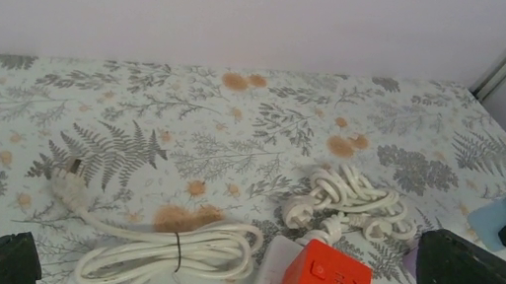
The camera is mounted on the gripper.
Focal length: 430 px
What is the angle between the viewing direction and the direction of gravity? 46 degrees
